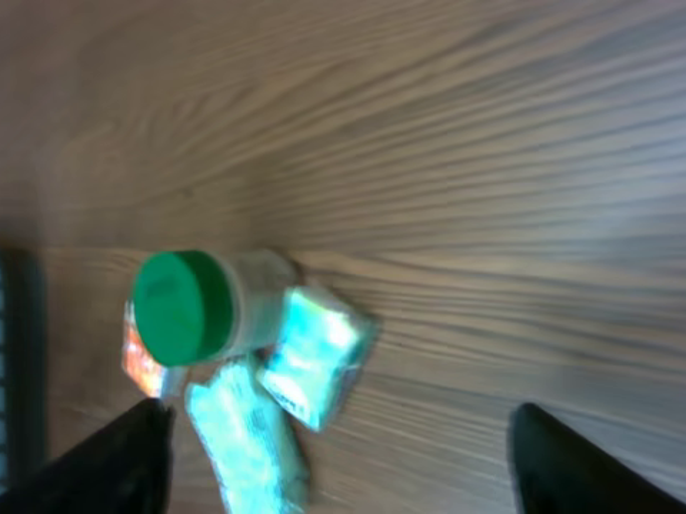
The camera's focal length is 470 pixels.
Please determine whether point (239, 307) is closer to the camera than point (7, 109). (Y/N)
Answer:
Y
If I'm looking through this camera, how far away is point (300, 227)? Answer in centimetres.
Answer:
31.0 cm
How far from the green-lidded jar at (186, 306) is point (633, 196)? Answer in centimetres.
Answer:
22.3 cm
Can you tell how far the green-lidded jar at (186, 306) is from the camera? Answer in centimetres.
Answer:
24.8 cm
Give me the range from the camera to point (633, 196). Answer in centimetres.
Answer:
20.0 cm
How far into the scene is point (455, 369), counting from the camera? Answer in centimetres.
Answer:
25.1 cm
